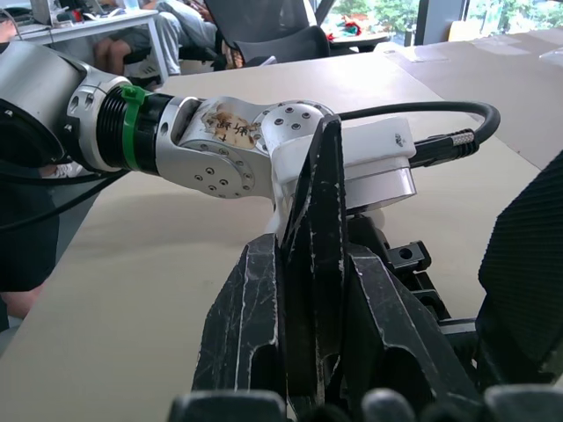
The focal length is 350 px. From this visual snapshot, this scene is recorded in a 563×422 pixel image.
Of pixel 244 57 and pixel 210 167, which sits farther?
pixel 244 57

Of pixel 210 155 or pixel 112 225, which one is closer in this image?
pixel 210 155

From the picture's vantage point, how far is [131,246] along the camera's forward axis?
0.854ft

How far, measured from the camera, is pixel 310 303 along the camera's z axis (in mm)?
74

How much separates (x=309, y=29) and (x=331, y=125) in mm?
1659

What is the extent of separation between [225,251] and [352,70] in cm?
43.4

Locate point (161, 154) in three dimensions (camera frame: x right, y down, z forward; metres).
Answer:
(-0.077, -0.033, 0.218)

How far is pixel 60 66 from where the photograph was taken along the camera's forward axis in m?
0.221

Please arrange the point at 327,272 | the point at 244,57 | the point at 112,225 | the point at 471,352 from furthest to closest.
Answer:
the point at 244,57 > the point at 112,225 > the point at 471,352 > the point at 327,272

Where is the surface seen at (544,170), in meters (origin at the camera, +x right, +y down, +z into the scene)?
(0.054, -0.007, 0.070)

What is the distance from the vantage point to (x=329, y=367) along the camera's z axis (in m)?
0.077

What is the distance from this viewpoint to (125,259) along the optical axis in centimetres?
24.9

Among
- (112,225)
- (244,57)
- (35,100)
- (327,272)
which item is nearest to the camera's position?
(327,272)

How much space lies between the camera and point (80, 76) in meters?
0.228

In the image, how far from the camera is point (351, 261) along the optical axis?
0.077 metres

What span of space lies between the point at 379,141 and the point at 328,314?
0.064 meters

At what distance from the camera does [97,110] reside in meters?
0.212

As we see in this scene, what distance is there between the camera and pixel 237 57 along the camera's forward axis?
1.504 m

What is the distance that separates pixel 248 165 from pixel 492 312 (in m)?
0.157

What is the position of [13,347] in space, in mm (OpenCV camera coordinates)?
(-153, 81, 193)

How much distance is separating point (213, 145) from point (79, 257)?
139 mm

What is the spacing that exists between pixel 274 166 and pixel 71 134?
157 mm
